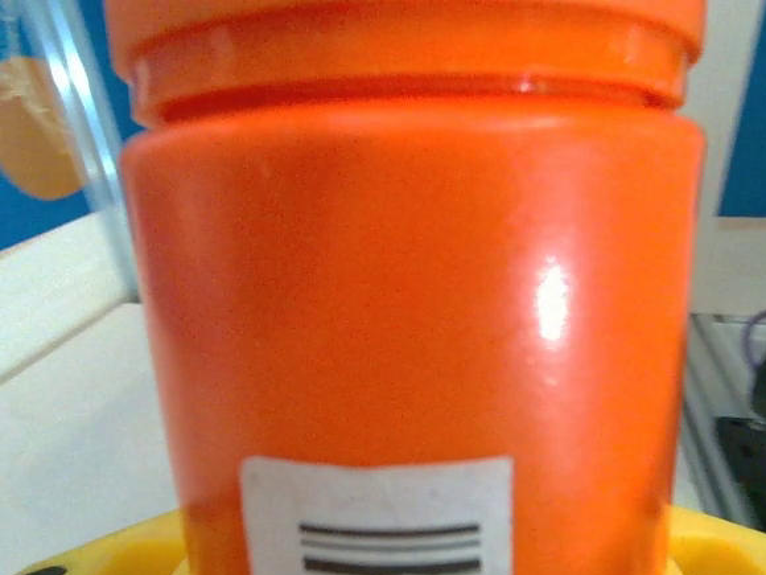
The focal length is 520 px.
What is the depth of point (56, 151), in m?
0.65
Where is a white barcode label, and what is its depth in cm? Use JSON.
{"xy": [391, 549], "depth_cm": 4.6}
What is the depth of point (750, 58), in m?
0.50
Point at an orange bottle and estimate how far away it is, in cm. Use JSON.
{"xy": [412, 210], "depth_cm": 4.1}
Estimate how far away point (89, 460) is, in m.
0.46
